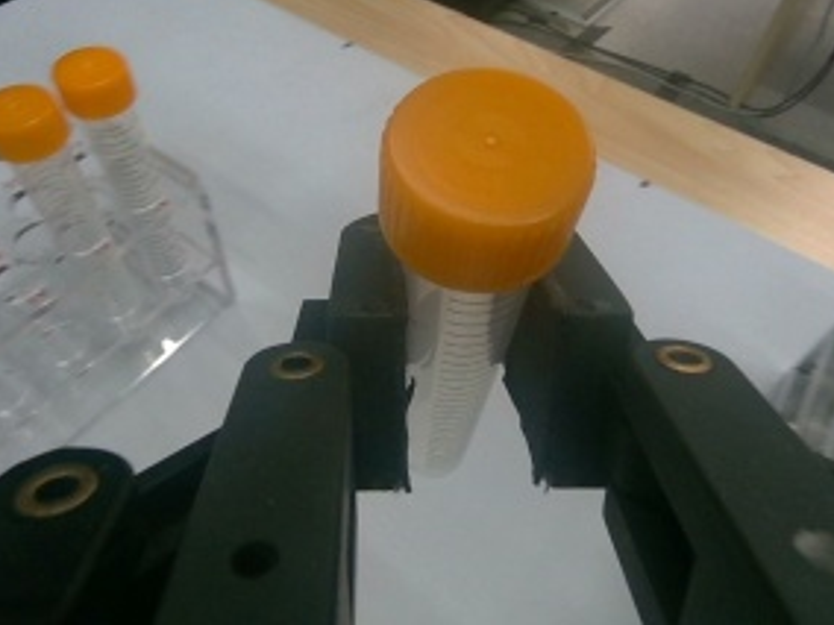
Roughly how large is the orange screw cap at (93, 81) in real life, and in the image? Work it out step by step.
Physical span: about 2.2 cm
Edges: (82, 47), (106, 117)
Span in pixels = sqrt((106 - 82)^2 + (117 - 47)^2) = 74 px
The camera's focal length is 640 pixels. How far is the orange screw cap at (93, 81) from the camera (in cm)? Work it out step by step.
Depth = focal length * physical span / span in pixels = 640 * 2.2 / 74 = 19.0 cm
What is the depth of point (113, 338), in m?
0.234
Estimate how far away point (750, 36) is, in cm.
169.8
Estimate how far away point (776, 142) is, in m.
1.416
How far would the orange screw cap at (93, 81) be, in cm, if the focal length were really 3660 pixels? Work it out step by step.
Depth = focal length * physical span / span in pixels = 3660 * 2.2 / 74 = 108.8 cm
